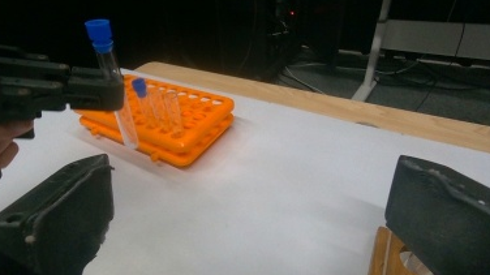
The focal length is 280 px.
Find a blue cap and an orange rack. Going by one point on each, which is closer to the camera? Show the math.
Blue cap: at (98, 28), depth ≈ 19.5 cm
Orange rack: at (168, 146), depth ≈ 35.2 cm
Compare the depths: 19.5 < 35.2
Closer to the camera: blue cap
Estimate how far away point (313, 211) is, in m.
0.301
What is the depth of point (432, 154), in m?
0.346
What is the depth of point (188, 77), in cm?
64.2
